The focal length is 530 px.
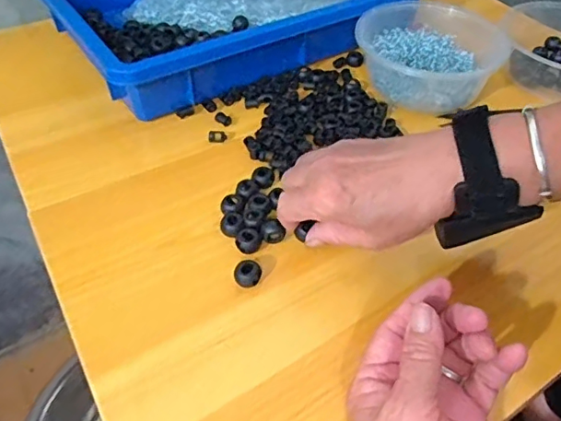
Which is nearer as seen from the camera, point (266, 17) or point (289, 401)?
point (289, 401)

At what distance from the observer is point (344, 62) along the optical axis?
54.9 centimetres

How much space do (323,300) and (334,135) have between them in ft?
0.526

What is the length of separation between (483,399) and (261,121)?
29.5 centimetres

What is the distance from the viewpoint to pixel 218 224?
1.301 feet

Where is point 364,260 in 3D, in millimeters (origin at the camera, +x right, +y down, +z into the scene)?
(59, 34, 369)

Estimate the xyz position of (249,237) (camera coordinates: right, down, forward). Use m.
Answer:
(-0.020, 0.018, 0.378)

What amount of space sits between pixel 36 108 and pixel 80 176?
10.4cm

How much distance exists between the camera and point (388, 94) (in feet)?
1.601

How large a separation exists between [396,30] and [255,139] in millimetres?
199

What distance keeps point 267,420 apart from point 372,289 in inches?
4.16

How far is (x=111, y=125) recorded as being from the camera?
0.480 meters

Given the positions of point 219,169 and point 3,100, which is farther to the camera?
point 3,100

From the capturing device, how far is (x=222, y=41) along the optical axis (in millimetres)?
463

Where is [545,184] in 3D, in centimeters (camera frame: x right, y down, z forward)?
(14.8, -1.4, 28.3)

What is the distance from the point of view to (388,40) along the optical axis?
0.516 meters

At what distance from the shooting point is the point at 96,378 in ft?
1.060

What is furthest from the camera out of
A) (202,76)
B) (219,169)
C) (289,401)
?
(202,76)

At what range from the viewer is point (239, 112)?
49.1 cm

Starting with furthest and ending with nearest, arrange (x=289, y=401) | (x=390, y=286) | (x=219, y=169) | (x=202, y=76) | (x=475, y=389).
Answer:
1. (x=202, y=76)
2. (x=219, y=169)
3. (x=390, y=286)
4. (x=289, y=401)
5. (x=475, y=389)

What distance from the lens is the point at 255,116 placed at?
1.593ft

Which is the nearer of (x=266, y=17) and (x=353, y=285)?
(x=353, y=285)

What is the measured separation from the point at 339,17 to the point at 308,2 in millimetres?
92
